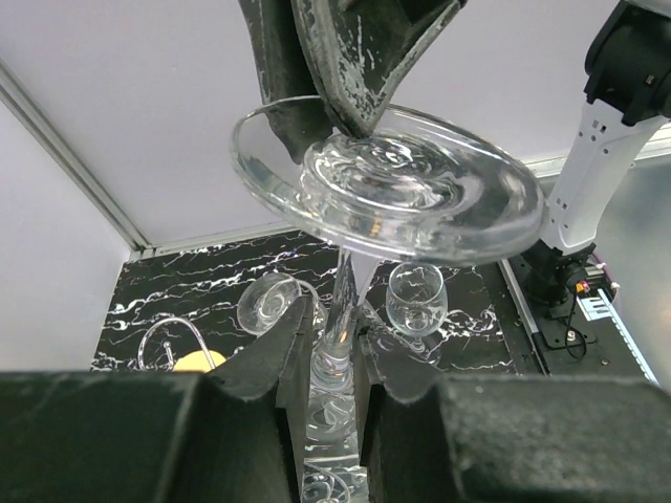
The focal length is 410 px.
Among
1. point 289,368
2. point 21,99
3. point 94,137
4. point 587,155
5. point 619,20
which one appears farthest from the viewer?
point 94,137

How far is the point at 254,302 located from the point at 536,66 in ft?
2.167

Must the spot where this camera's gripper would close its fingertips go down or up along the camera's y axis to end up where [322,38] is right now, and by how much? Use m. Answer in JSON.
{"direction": "up", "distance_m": 0.071}

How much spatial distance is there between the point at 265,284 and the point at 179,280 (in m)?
0.537

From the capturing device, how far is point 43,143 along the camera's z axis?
0.694 m

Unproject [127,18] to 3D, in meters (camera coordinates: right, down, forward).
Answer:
(-0.303, -0.342, 0.584)

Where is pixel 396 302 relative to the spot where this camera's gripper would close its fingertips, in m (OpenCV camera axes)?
(0.073, 0.036, 0.336)

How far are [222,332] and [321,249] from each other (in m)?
0.238

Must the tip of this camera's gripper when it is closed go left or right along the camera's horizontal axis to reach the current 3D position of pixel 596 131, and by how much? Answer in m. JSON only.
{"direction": "right", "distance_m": 0.269}

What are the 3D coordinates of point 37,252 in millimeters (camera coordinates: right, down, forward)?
(-482, -5, 650)

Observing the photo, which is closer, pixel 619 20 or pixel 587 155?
pixel 619 20

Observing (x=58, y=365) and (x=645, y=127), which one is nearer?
(x=645, y=127)

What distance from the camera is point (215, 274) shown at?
2.647 feet

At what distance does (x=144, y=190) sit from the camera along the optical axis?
0.820 m

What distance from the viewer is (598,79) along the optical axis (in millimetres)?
394

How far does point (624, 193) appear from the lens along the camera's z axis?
0.755 m

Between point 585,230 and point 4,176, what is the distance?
0.826 metres

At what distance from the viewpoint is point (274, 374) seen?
0.260 feet

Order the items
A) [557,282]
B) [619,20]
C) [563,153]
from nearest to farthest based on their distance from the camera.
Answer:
[619,20] → [557,282] → [563,153]

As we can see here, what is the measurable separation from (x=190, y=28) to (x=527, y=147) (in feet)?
2.165

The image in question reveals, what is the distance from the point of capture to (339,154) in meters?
0.108

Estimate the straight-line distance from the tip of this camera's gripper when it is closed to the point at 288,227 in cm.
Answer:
71.6

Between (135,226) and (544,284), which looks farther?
(135,226)

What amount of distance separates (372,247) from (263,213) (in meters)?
0.832

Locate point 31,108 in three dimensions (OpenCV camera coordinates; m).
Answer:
(-0.497, -0.239, 0.658)

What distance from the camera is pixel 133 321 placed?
2.528ft

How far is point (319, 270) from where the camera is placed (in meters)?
0.767
